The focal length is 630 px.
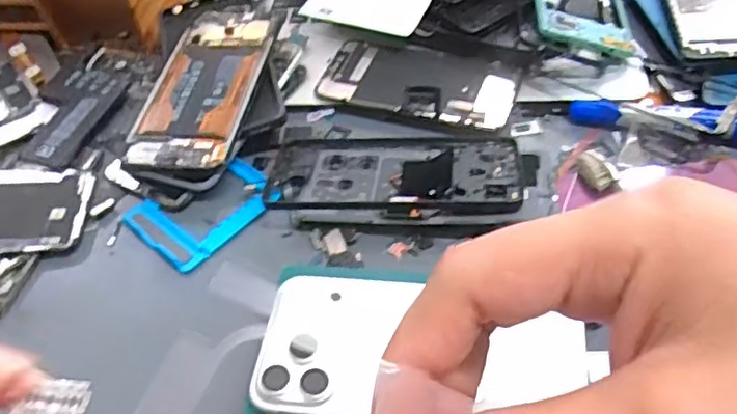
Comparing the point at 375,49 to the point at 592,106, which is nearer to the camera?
the point at 592,106

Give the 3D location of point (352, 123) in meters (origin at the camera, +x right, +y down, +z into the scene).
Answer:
(-0.011, -0.061, 0.465)

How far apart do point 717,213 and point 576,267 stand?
0.104 ft

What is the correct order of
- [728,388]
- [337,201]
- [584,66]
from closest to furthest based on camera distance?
[728,388]
[337,201]
[584,66]

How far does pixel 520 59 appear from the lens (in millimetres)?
468

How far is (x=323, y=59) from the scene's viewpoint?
49.7cm

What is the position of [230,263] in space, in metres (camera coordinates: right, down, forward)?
(-0.086, 0.035, 0.403)

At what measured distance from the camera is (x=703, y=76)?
448 mm

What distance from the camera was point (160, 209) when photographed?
0.43 metres

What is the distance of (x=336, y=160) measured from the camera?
1.446ft

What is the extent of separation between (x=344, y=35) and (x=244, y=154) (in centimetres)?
13.5

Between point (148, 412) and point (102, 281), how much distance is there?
8.6 cm

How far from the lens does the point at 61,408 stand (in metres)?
0.34

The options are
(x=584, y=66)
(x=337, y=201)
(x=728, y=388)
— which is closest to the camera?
(x=728, y=388)

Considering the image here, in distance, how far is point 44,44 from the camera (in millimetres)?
534

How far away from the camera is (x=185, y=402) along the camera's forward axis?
38.8cm

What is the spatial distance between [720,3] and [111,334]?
493mm

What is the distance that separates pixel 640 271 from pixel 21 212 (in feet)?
1.33

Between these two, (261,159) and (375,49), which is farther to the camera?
(375,49)

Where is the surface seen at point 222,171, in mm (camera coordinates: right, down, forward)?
(-98, -24, 435)

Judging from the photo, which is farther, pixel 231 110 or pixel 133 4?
pixel 133 4

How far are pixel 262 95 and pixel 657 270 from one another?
0.37 meters

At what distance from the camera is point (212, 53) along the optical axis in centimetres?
47.4
